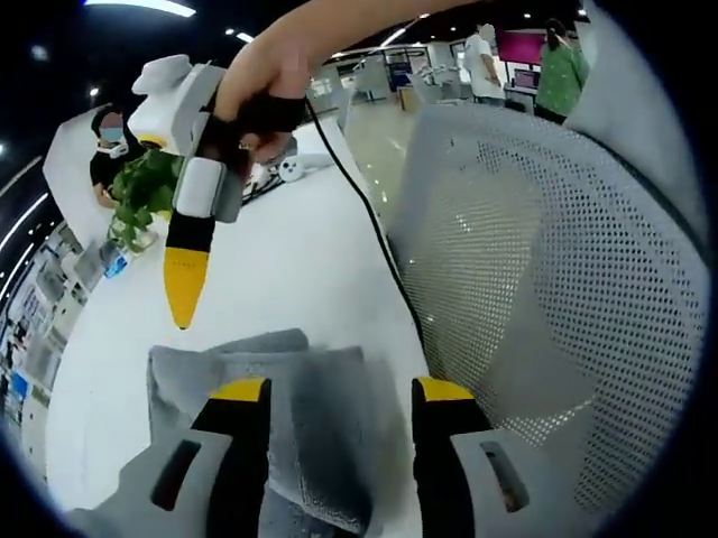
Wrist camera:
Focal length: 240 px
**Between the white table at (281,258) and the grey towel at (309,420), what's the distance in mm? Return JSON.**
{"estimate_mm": 219}

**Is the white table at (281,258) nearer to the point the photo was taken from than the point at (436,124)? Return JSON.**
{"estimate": false}

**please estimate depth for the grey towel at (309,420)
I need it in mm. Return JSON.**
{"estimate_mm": 153}

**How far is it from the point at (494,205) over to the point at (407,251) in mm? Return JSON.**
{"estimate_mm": 117}

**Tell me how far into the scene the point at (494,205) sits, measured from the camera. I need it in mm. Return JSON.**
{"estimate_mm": 139}

